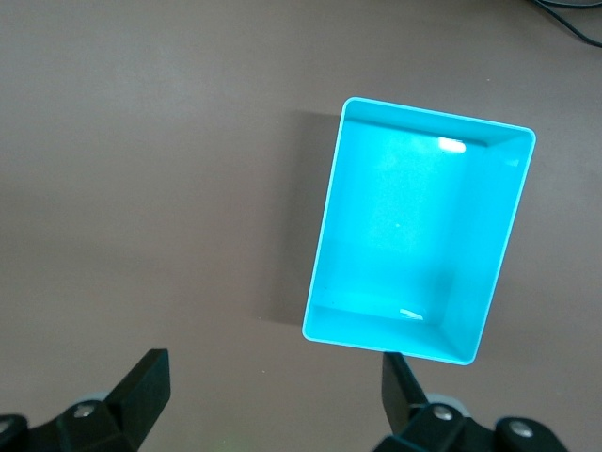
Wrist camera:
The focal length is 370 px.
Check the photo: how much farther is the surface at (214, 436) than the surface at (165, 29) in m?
0.116
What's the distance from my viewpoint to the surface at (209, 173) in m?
0.556
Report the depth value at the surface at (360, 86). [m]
0.531
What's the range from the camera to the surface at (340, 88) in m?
0.532
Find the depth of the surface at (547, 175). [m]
0.550
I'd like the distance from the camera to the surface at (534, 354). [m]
0.601
